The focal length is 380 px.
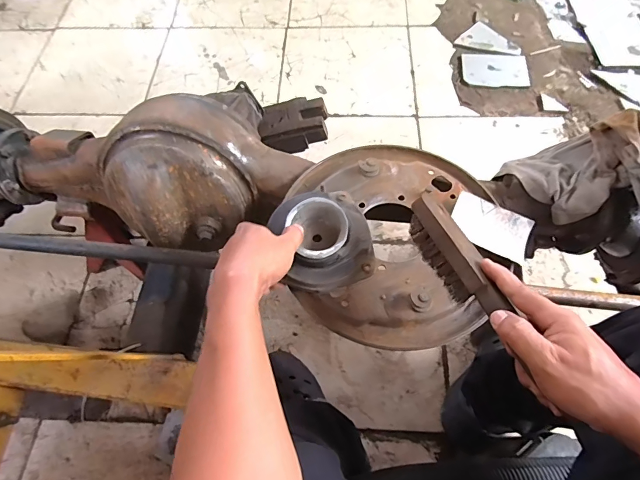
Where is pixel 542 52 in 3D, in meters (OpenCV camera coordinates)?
(0.670, -0.563, 1.128)

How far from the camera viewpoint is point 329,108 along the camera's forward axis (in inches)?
41.76

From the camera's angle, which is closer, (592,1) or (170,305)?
(170,305)

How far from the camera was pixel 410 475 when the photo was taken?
1.677 feet

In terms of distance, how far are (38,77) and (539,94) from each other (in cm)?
142.6

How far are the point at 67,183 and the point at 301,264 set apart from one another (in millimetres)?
416

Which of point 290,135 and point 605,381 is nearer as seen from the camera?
point 605,381

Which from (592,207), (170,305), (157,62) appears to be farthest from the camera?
(157,62)

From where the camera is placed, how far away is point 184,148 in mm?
502

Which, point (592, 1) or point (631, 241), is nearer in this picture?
point (631, 241)

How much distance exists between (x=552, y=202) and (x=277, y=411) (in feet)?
1.521

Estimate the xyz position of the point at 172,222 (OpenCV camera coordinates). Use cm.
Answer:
(-21.1, -2.6, 53.8)

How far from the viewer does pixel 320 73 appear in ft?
3.655

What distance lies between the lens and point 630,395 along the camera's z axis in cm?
26.8

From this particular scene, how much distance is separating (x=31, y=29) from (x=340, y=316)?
1362 millimetres

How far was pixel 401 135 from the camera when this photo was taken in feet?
3.353

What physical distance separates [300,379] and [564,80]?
1099mm

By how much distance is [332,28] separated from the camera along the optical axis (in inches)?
46.71

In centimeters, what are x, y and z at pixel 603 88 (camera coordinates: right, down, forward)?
(80.0, -42.8, 105.9)

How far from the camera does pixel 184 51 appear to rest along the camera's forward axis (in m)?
1.150

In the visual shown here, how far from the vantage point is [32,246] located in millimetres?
499

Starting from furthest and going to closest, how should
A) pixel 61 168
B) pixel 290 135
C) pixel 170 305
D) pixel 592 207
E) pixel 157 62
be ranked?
1. pixel 157 62
2. pixel 290 135
3. pixel 170 305
4. pixel 61 168
5. pixel 592 207

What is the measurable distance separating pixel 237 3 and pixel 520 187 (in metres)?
1.148
